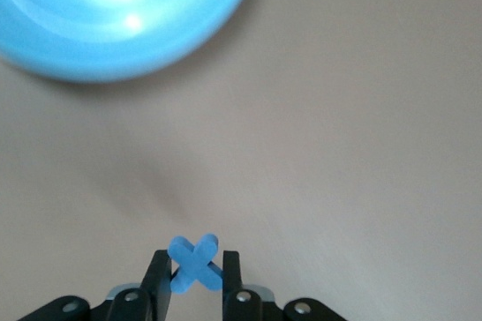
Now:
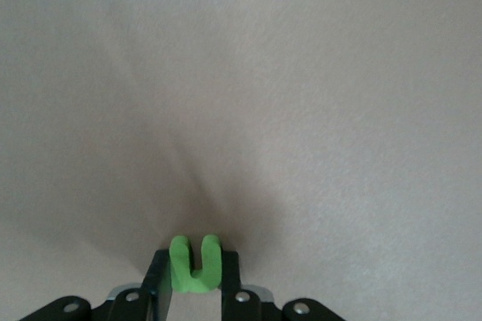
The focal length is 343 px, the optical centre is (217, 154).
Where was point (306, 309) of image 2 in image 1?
on the gripper
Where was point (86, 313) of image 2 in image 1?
on the gripper
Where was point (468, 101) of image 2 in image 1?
out of view
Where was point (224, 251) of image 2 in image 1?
on the gripper
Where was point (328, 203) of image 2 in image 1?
out of view
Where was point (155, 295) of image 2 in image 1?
on the gripper
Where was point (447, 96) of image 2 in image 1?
out of view
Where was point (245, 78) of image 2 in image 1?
out of view
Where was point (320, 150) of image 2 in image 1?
out of view
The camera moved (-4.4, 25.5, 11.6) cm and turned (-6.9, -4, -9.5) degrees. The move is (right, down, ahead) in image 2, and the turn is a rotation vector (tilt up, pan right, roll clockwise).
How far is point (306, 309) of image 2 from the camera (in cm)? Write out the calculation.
Match in image 1: it moves with the camera, so can't triangulate
Depth ~ 10.7 cm
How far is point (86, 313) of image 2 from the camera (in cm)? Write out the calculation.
Match in image 1: it moves with the camera, so can't triangulate
Depth ~ 10.8 cm
